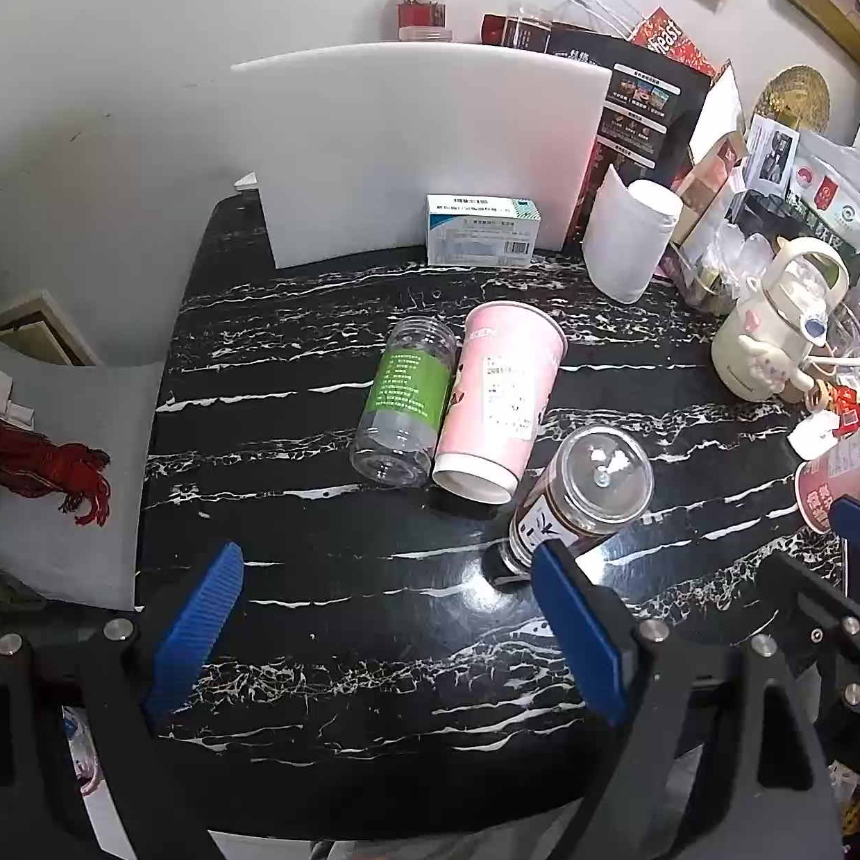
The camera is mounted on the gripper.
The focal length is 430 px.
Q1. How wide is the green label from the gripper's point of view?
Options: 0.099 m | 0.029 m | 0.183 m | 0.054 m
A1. 0.054 m

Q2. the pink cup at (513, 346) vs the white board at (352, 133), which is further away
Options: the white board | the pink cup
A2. the white board

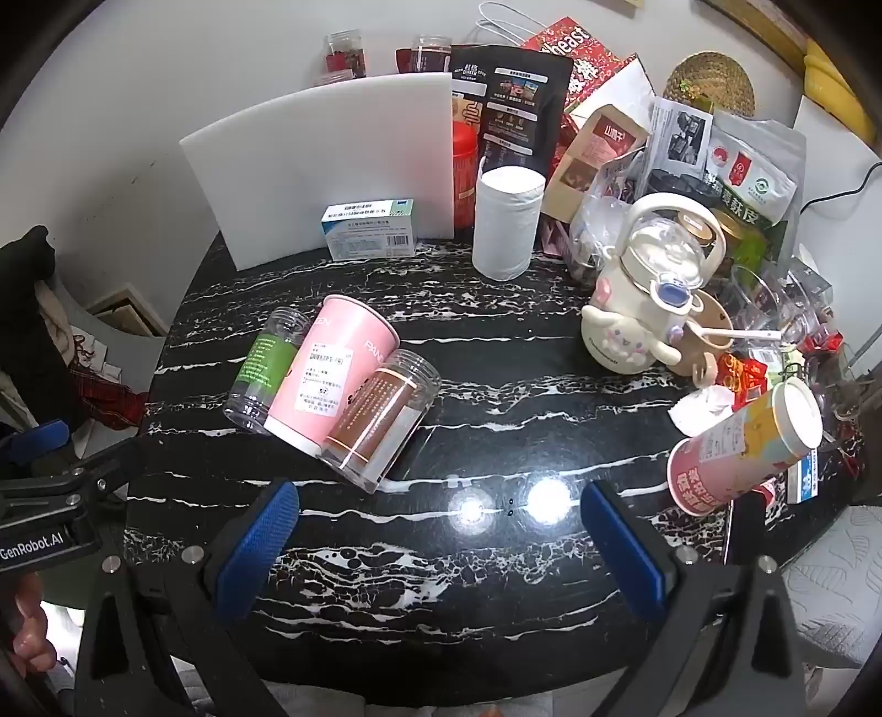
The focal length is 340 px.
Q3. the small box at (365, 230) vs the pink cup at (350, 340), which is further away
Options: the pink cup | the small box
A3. the small box

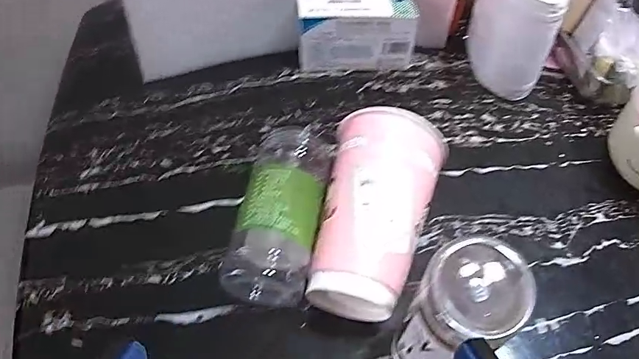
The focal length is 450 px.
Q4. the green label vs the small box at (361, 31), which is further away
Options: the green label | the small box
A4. the small box

